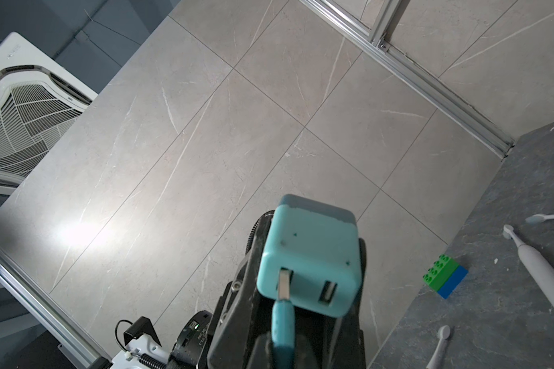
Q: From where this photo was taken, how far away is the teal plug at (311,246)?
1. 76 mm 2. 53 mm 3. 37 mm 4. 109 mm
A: 4
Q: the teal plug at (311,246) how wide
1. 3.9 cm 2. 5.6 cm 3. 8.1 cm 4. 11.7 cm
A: 1
